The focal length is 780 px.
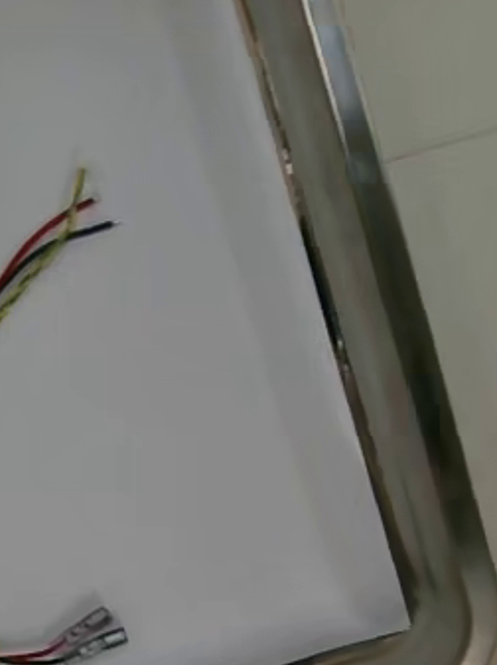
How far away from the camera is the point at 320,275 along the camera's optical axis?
27.4 cm

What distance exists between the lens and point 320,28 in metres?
0.247

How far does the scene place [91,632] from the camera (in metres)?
0.254

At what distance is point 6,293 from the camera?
25.7cm

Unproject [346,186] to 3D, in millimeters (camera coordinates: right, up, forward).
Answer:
(30, 44, 249)

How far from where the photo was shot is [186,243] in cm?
26.7

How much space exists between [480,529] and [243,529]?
0.078 m

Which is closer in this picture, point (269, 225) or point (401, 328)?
point (401, 328)

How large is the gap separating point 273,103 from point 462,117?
6.7cm

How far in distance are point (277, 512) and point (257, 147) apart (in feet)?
0.408

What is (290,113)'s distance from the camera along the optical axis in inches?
10.71

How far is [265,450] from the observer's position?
0.877ft

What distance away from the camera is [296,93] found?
26.6cm

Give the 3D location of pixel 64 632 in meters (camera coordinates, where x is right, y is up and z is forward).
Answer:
(-0.063, -0.102, 0.253)

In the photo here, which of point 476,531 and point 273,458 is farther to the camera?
point 273,458

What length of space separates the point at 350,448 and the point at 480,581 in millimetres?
61

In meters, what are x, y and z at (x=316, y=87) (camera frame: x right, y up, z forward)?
(0.020, 0.074, 0.251)

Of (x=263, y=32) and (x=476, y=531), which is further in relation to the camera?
(x=263, y=32)

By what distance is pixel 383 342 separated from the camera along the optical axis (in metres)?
0.253

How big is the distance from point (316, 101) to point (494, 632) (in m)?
0.178

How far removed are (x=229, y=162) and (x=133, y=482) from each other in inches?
4.43
